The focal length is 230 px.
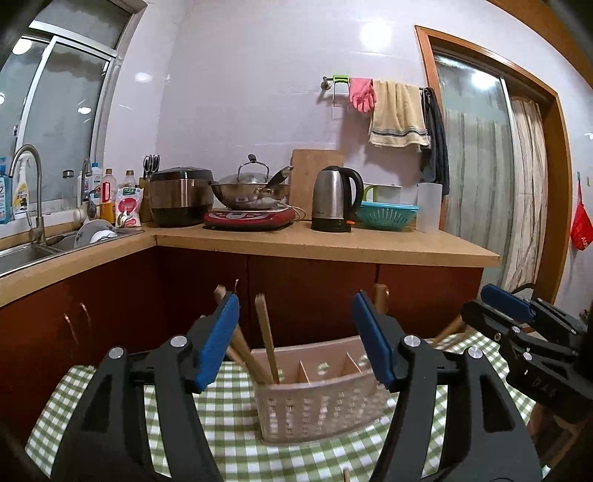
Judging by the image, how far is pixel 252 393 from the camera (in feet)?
1.031

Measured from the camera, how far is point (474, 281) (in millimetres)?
537

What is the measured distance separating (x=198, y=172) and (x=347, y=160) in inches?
27.54

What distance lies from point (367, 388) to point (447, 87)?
5.886 ft

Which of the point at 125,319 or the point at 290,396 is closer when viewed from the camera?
the point at 290,396

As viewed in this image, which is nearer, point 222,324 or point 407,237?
point 222,324

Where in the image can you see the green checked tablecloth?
(230,438)

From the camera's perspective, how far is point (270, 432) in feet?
0.677

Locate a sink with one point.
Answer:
(26, 252)

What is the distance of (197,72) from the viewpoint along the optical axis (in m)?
1.093

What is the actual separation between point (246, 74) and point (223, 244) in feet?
3.500

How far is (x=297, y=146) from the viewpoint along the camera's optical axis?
1.096 metres

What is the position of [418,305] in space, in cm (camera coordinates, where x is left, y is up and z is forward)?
(-35.6, -19.2, 58.1)

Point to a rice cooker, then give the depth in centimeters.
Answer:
(180, 200), 79.0 centimeters

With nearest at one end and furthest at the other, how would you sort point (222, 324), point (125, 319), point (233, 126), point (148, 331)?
point (222, 324), point (125, 319), point (148, 331), point (233, 126)

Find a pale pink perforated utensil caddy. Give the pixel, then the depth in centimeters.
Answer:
(319, 404), 19.9 centimeters

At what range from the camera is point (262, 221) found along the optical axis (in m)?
0.733

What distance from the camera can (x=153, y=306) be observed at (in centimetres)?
66.5

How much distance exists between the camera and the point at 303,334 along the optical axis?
65.1cm

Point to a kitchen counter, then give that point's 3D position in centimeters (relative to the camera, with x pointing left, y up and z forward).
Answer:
(326, 245), at (-7.8, -1.5, 59.5)

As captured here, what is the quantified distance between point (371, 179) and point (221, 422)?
1.109m

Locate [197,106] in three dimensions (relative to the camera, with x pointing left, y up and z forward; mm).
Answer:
(612, 814, 1137)
